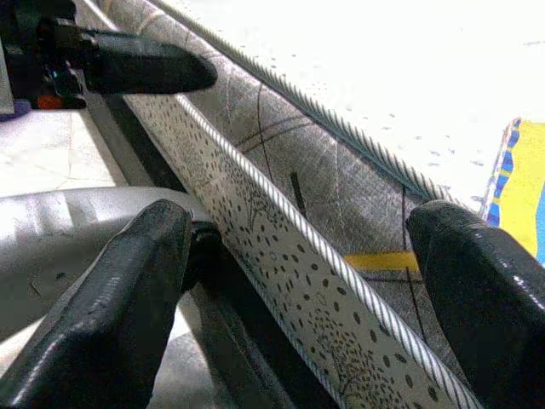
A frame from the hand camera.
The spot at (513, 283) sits 0.062 metres from the camera.
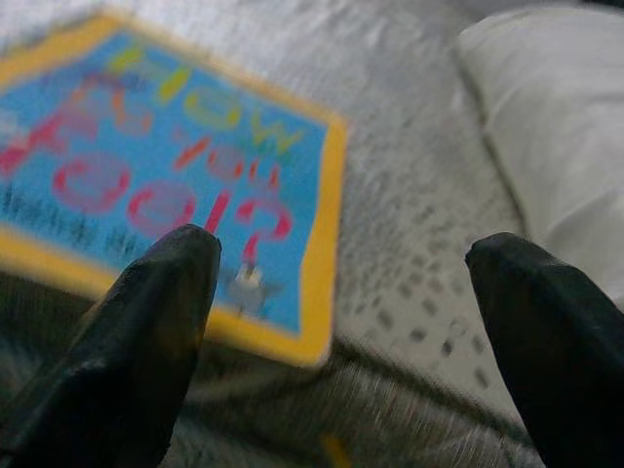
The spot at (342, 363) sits 0.156 metres from the camera.
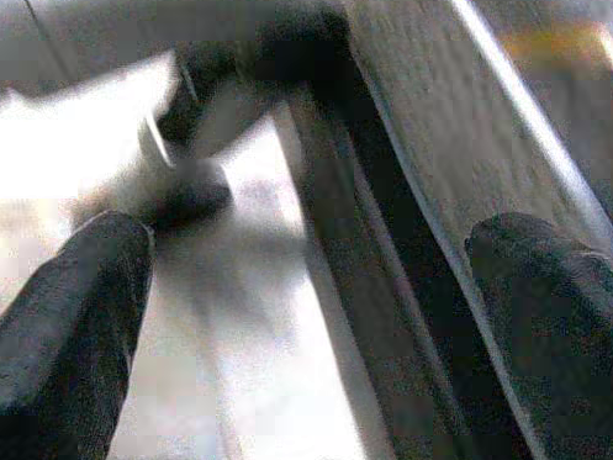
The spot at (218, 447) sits 0.541 metres from the camera.
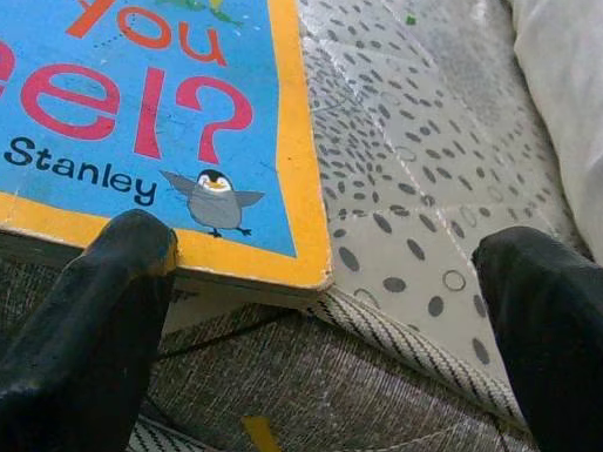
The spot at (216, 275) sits 0.107 metres from the camera.
